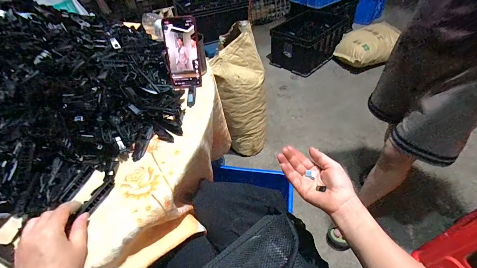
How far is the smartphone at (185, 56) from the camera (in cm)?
59.0
